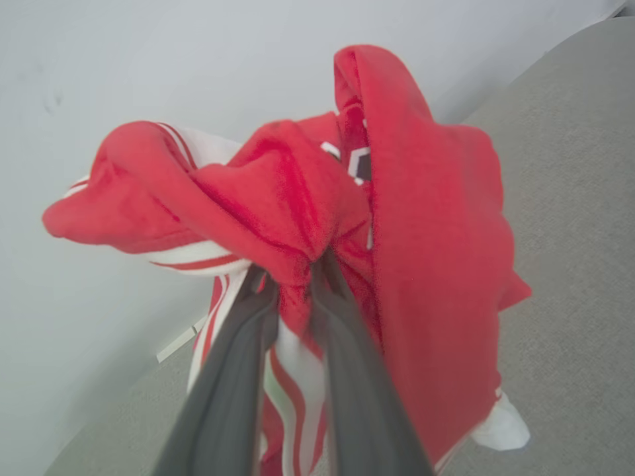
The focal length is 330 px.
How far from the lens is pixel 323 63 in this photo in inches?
16.91

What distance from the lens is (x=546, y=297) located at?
0.30m

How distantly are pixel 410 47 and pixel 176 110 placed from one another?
370mm

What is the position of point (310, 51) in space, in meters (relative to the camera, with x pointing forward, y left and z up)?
(0.408, 0.009, 0.240)

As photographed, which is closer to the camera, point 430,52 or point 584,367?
point 584,367

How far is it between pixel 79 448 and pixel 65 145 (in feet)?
1.11

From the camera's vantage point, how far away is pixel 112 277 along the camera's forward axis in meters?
0.45

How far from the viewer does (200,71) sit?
0.35 metres

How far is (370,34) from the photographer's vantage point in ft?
1.45

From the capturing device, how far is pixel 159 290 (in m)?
0.52

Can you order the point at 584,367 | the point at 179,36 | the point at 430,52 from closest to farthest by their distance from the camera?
the point at 584,367
the point at 179,36
the point at 430,52

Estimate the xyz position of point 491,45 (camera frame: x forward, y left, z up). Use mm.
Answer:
(609, -330, 368)

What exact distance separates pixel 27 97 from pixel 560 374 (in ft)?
1.72

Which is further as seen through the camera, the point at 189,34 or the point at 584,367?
the point at 189,34

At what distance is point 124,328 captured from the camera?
53.0 centimetres

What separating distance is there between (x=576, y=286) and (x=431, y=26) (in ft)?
1.40

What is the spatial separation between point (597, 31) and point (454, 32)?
0.21 meters

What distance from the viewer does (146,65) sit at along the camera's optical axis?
12.38 inches

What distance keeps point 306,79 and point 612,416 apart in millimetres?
463

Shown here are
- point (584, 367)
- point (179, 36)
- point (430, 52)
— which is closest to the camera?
point (584, 367)

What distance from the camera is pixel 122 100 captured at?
321mm

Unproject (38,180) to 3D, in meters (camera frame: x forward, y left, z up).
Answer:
(0.321, 0.293, 0.061)
